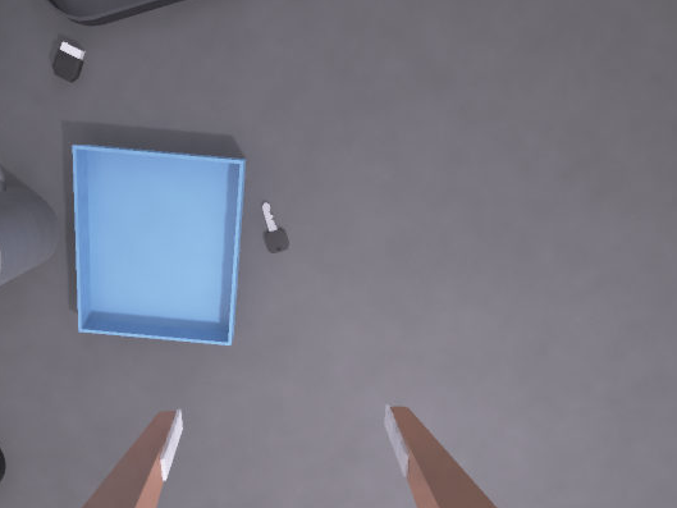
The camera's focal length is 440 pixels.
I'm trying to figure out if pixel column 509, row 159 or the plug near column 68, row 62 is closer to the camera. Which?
The plug near column 68, row 62 is nearer.
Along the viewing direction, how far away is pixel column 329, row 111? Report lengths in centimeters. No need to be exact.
Maybe 38 centimetres.
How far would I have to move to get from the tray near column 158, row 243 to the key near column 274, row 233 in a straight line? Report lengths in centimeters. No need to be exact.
Somewhere around 11 centimetres.
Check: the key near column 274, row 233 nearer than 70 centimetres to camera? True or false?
true
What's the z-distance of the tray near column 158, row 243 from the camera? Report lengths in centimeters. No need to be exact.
It's about 39 centimetres away.
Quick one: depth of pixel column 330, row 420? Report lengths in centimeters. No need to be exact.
The camera is 46 centimetres from pixel column 330, row 420.
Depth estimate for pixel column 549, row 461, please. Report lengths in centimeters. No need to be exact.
The depth is 50 centimetres.
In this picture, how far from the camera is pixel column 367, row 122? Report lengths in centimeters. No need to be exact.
39 centimetres or so.
